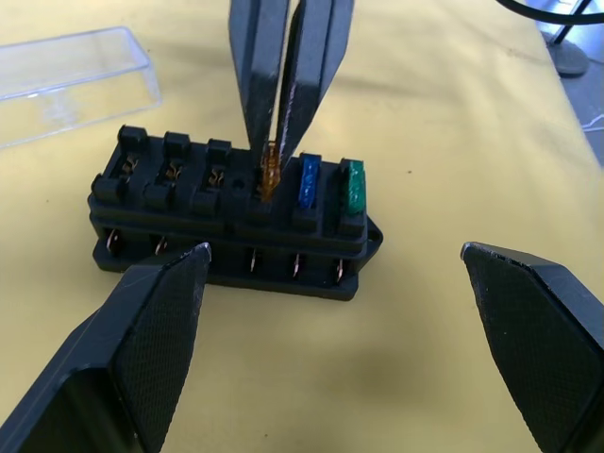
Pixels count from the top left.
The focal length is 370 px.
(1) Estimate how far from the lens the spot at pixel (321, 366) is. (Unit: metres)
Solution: 0.120 m
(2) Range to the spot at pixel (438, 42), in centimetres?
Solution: 24.8 cm
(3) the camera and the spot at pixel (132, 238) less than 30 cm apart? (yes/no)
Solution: Yes
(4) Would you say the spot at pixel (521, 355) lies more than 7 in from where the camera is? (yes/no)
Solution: No
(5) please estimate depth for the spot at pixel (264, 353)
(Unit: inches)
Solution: 4.8 in
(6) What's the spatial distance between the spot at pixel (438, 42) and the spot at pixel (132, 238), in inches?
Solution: 9.0 in
